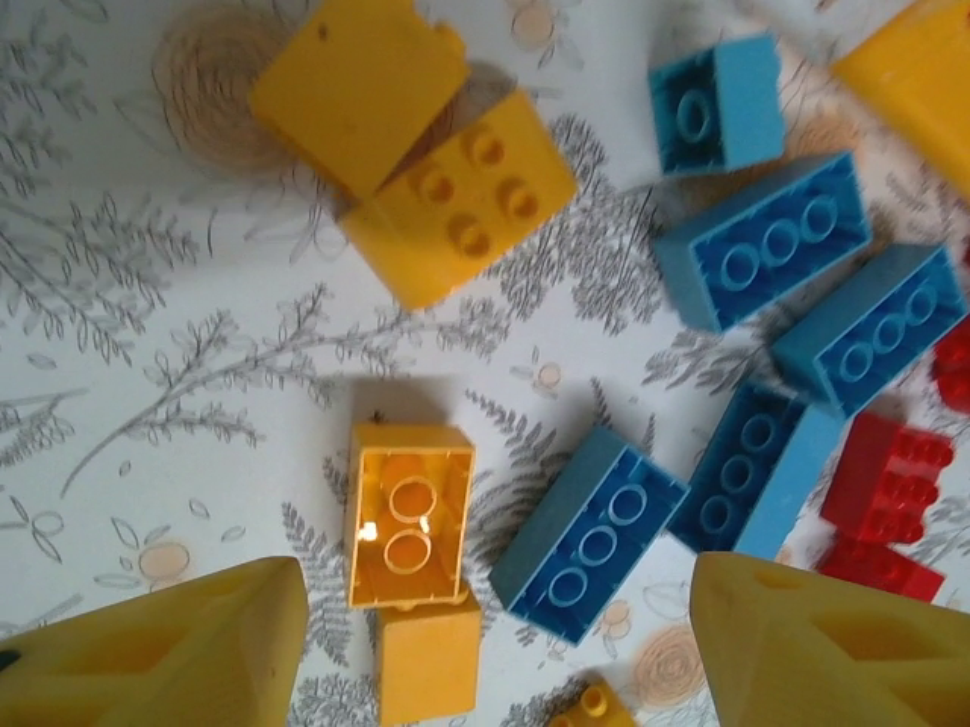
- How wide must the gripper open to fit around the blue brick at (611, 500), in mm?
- About 36mm across.
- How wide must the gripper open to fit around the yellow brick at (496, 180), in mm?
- About 31mm across.
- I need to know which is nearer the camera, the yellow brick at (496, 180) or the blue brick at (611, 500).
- the yellow brick
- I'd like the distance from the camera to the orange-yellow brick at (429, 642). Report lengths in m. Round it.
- Roughly 0.18m from the viewpoint.
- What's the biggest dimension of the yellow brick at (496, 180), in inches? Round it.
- Looks like 2in.
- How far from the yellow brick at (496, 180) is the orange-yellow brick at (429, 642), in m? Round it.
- It's about 0.14m.
